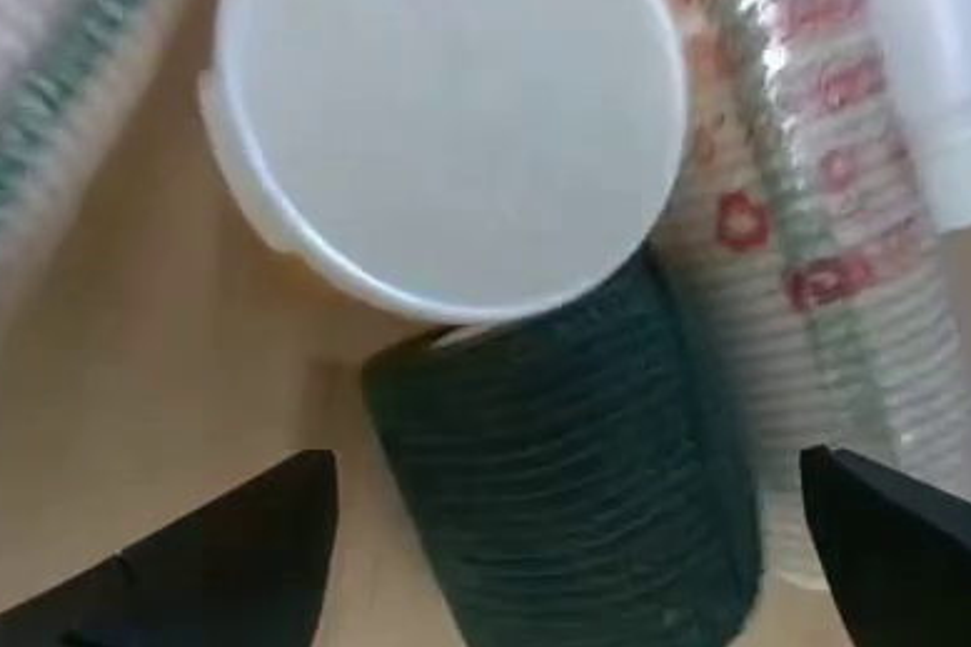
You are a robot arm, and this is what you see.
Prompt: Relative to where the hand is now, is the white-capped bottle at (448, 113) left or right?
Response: Left, as far as I can tell.

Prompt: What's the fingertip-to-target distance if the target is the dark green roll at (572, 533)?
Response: 0.8 centimetres.

